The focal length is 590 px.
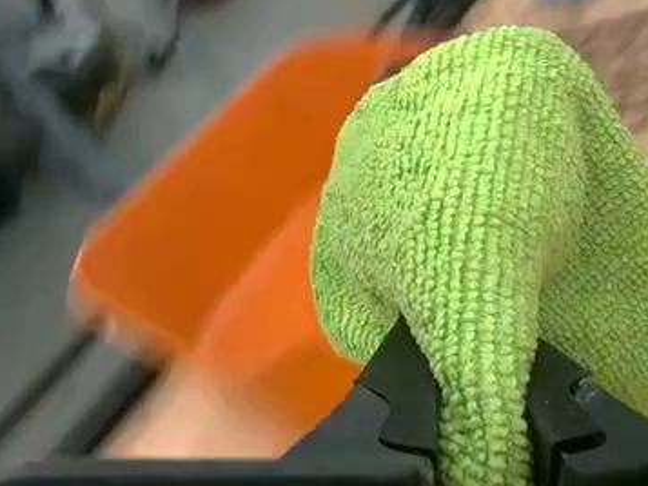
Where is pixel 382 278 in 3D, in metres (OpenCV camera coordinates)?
(0.010, 0.006, 0.100)

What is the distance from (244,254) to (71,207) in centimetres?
208.5

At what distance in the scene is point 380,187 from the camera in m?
0.104

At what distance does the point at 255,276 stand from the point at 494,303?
16.63 inches

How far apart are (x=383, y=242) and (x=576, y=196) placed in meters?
0.037

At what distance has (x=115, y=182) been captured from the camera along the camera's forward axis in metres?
2.222

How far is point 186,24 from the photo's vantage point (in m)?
2.917

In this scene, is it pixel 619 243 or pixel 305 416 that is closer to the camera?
pixel 619 243

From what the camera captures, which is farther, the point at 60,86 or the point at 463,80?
the point at 60,86

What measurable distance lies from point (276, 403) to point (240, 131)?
20.2 centimetres

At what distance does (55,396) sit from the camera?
5.824 ft

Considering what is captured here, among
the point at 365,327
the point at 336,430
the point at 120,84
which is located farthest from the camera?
the point at 120,84

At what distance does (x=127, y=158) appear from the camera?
90.94 inches

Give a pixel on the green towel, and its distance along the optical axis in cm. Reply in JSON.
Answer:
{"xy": [483, 396], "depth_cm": 7.2}

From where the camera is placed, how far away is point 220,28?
9.168 ft

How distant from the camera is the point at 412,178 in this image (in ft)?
0.322

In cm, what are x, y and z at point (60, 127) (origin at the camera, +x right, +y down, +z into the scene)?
(-91.1, -40.4, 216.7)

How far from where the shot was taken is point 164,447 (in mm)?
417
